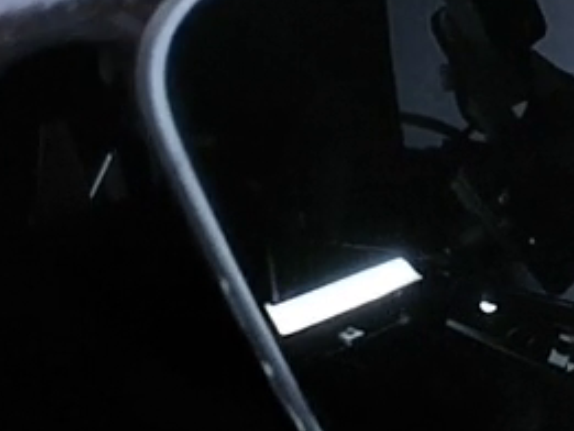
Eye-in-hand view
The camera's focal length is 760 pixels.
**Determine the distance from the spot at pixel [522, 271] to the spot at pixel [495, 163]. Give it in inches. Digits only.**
0.7

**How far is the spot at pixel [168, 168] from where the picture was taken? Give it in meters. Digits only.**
0.083

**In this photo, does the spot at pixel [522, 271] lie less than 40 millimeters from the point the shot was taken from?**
No.

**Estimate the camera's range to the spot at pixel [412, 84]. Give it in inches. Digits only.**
3.6

